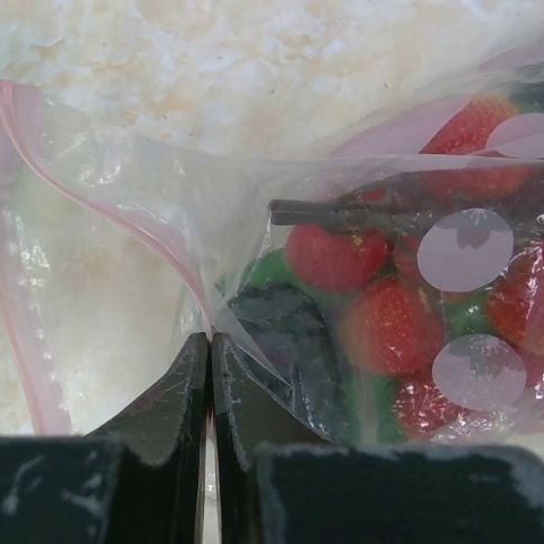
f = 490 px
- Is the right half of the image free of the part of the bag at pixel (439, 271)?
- No
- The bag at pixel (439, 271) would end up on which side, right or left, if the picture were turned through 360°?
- Right
